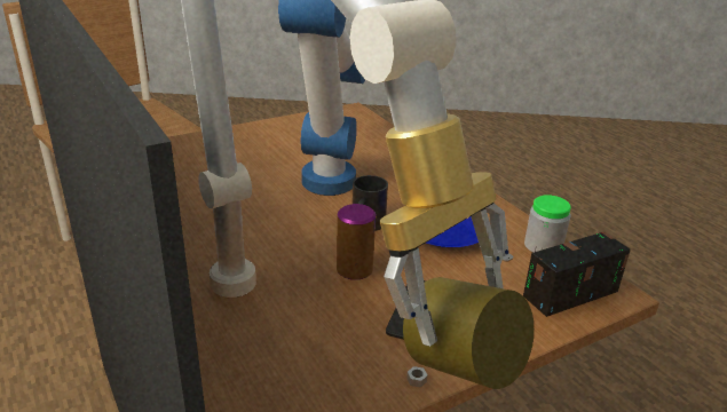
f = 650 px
Input: So how far away from us is the nut at (417, 373) in this picture? Roughly is fine. Tell me briefly.
Output: Somewhere near 949 millimeters.
Input: Is it the case that the mug at (474, 332) is closer to the camera than the can at (355, 240)?
Output: yes
Input: What's the depth to the box at (575, 272)? Roughly is fine. Answer in a sentence.
Output: Its depth is about 1056 millimeters.
Input: camera to the surface at (247, 176) distance pls
Roughly is fine. Tell me briefly.
Output: Estimated at 1016 millimeters.
Input: Work out how far the surface at (445, 343) is from the camera's viewpoint. Roughly is fine. Answer in a sentence.
Output: The depth is 568 millimeters.
Input: Can you tell how far the surface at (211, 387) is from the camera? Roughly is fine. Tell me briefly.
Output: About 918 millimeters.
Input: Could you check which is nearer to the camera, the surface at (609, 271) or the surface at (323, 386)? Tell me briefly.
Output: Should be the surface at (323, 386).
Input: Depth to the surface at (365, 272), please. Roughly is fine. Answer in a sentence.
Output: The camera is 1144 millimeters from the surface at (365, 272).
